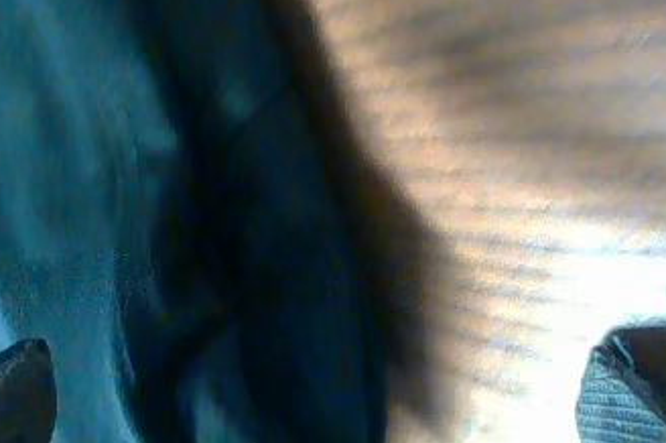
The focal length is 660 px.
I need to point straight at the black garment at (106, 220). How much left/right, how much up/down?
42 mm to the left and 6 mm up

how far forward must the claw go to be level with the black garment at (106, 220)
41 mm

